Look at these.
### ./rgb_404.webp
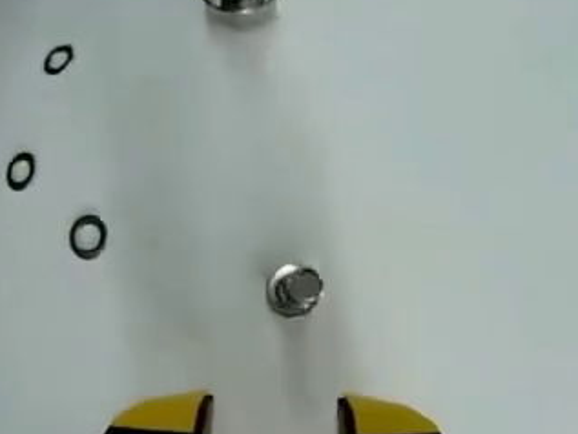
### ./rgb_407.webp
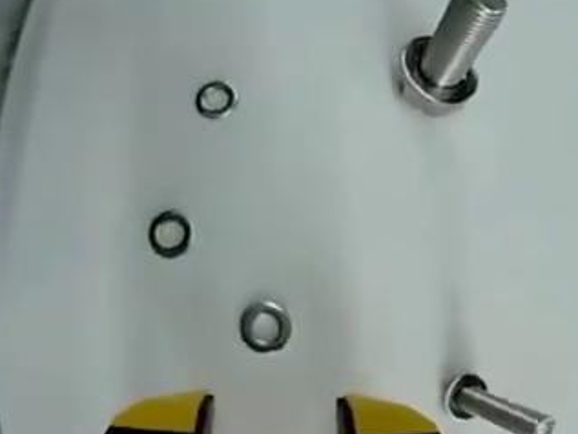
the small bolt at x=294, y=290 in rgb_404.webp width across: 2.1cm
